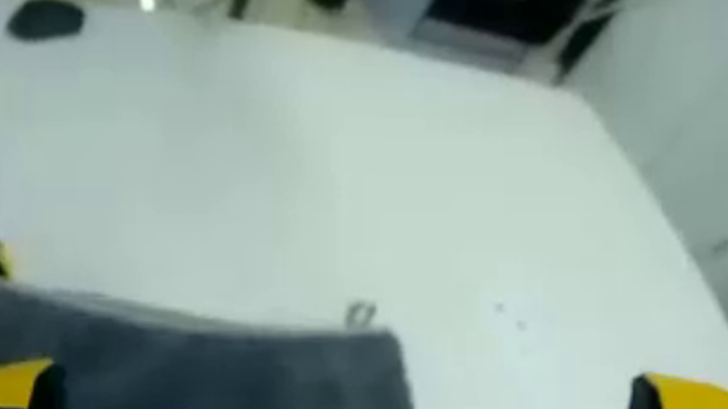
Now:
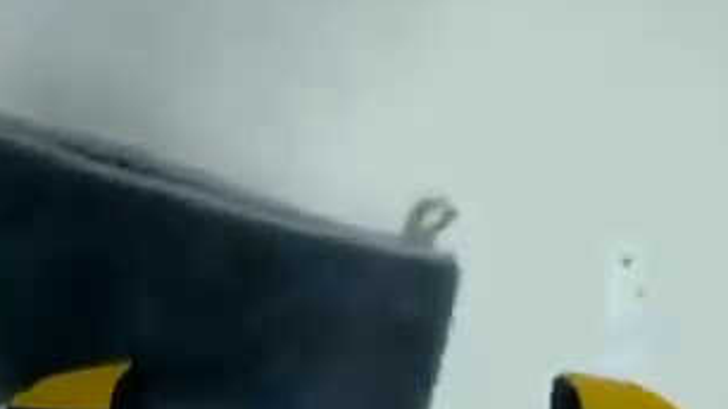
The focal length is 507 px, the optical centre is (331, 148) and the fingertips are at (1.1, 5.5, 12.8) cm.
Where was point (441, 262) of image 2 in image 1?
[381, 333]
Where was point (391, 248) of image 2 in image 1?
[342, 333]
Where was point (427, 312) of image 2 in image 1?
[388, 370]
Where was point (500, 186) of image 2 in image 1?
[397, 282]
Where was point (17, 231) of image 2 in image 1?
[95, 362]
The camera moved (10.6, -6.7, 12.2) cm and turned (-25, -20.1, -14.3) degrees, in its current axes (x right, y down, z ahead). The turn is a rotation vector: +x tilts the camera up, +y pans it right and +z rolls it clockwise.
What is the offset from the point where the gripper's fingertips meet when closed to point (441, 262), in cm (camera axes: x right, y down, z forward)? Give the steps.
Same point in image 1: (381, 333)
Lens distortion: too large to triangulate
Depth ≈ 30.0 cm
Right of the camera ≈ 6.7 cm
Down from the camera ≈ 6.9 cm
From the fingertips = (right, down, depth) - fingertips = (6.7, 6.9, 30.0) - (1.1, 5.5, 12.8) = (5.6, 1.4, 17.2) cm
Between the fingers? no
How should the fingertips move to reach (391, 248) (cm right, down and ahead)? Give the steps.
Same point in image 1: (342, 333)
Lens distortion: too large to triangulate
Depth ≈ 29.8 cm
Right of the camera = (x - centre x) × depth / focal length = (391 - 331) × 29.8 / 507 = 3.5 cm
Down from the camera = (y - centre y) × depth / focal length = (248 - 148) × 29.8 / 507 = 5.9 cm
From the fingertips = (right, down, depth) - fingertips = (3.5, 5.9, 29.8) - (1.1, 5.5, 12.8) = (2.4, 0.4, 17.0) cm
Between the fingers? no
